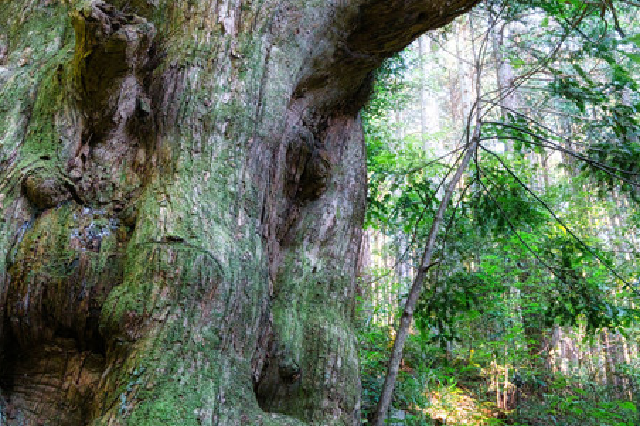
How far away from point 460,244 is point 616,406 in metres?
1.81

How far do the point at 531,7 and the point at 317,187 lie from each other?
265cm

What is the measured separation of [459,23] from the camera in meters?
8.51

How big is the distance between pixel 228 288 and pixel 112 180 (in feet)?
2.55

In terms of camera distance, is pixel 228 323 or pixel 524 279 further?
pixel 524 279

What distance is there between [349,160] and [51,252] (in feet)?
5.41

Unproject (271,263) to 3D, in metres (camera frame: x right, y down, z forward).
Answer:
(-0.23, 0.23, 3.13)

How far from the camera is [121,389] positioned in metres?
2.31

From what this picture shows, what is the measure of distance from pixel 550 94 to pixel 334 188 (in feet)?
7.38

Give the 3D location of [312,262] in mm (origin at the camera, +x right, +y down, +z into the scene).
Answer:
(-40, 226, 3231)

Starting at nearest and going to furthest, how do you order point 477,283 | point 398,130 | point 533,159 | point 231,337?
point 231,337, point 477,283, point 533,159, point 398,130

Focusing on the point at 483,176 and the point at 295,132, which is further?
the point at 483,176

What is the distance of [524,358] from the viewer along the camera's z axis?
26.5ft

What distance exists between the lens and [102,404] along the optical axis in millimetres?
2369

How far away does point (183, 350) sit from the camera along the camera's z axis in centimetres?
237

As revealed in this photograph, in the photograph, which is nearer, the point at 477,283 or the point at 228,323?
the point at 228,323

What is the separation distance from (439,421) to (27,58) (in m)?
5.35

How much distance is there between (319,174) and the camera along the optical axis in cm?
346

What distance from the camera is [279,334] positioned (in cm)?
285

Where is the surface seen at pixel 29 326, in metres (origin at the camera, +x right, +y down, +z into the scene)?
(-1.11, 0.42, 2.58)

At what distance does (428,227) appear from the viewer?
5427mm

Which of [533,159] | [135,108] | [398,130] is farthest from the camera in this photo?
[398,130]

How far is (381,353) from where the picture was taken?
719cm
